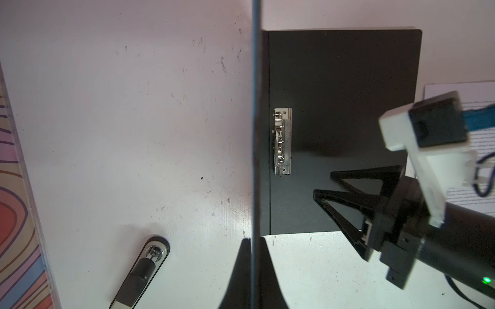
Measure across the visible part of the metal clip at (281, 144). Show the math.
Real size ≈ 10.1 cm
Opposite edges: (281, 174), (282, 108)
Size in pixels = √((282 − 281)² + (174 − 108)²) = 66 px
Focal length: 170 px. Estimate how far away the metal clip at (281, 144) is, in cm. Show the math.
Distance = focal length × real size ÷ size in pixels = 170 × 10.1 ÷ 66 = 26.0 cm
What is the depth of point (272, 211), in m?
0.297
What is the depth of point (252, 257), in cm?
7.7
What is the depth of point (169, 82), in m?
0.256
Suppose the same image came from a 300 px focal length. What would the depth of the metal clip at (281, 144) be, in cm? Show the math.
Distance = focal length × real size ÷ size in pixels = 300 × 10.1 ÷ 66 = 45.9 cm
